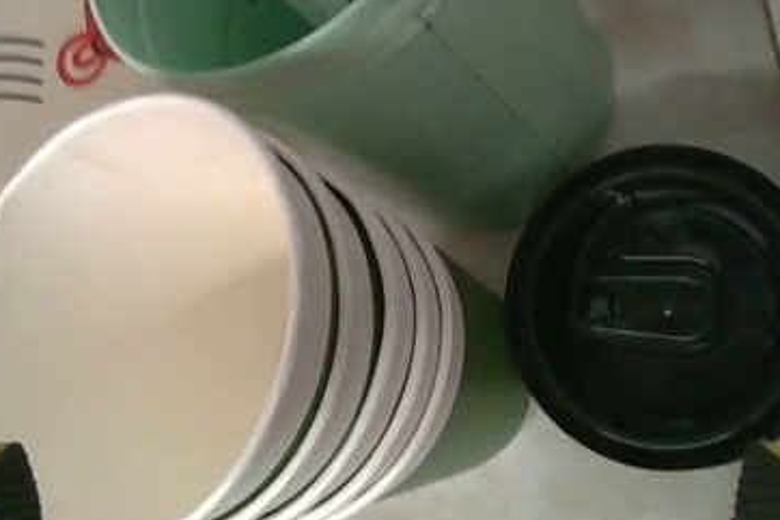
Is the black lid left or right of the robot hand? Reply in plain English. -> To line up with the black lid, the gripper must shift right.
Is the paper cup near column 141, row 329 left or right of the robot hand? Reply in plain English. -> To line up with the paper cup near column 141, row 329, the gripper must shift left.
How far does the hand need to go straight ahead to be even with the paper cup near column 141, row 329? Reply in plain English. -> Only counting the approach direction, the paper cup near column 141, row 329 is forward of the fingertip plane by 94 millimetres.
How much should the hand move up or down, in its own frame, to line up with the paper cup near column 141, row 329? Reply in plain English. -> The up/down offset of the paper cup near column 141, row 329 from the tool axis, in gripper coordinates, is 49 millimetres down.
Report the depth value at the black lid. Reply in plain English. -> From the viewpoint of this photo, the black lid is 251 millimetres away.
